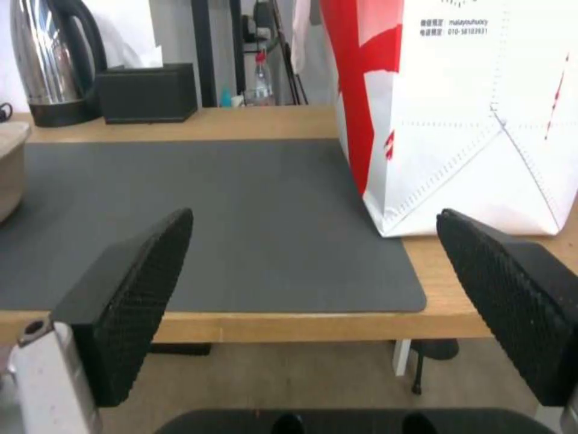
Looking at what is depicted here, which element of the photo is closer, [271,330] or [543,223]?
[271,330]

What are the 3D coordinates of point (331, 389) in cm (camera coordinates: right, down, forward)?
(17.6, 53.4, 117.1)

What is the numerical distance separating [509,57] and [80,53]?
2.858ft

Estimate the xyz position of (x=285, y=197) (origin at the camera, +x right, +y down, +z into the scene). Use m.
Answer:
(-0.004, -0.017, 0.392)

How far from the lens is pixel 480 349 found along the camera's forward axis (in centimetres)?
131.7

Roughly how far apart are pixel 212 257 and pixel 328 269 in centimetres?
11.5

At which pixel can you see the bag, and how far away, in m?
[469,114], 0.264 m

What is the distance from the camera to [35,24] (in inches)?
25.80

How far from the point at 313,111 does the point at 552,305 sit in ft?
2.49

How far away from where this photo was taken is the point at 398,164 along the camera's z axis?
0.28 m

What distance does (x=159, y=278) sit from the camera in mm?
95

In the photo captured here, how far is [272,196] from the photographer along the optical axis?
15.61 inches

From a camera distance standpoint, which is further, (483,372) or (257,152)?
(483,372)

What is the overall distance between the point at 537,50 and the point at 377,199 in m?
0.16

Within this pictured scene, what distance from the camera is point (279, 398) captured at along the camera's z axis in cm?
113.5

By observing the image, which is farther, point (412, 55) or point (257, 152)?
point (257, 152)

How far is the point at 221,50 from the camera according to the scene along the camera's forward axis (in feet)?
3.74

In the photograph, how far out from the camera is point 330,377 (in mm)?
1211
